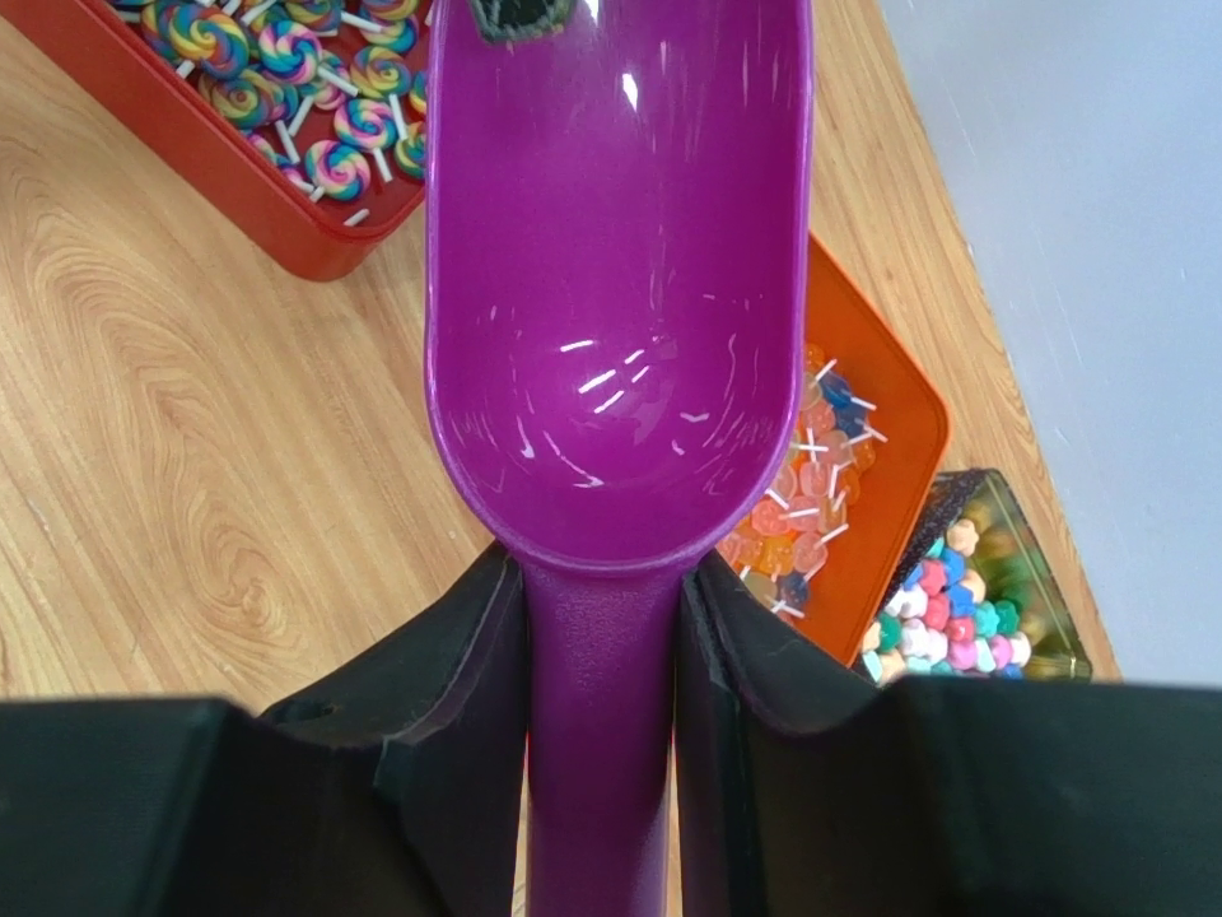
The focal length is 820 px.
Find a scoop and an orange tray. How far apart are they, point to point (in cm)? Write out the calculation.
Scoop: pixel (621, 129), depth: about 12.5 cm
Orange tray: pixel (847, 329), depth: about 46.7 cm
Offset across the image: about 14.1 cm
Depth offset = 46.7 - 12.5 = 34.2 cm
Total distance = sqrt(offset across the image^2 + depth offset^2) = sqrt(14.1^2 + 34.2^2) = 37.0 cm
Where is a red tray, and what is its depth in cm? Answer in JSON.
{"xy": [94, 46], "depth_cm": 27.8}
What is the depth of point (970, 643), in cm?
52.8
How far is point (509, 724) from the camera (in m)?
0.112
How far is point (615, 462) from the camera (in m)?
0.126
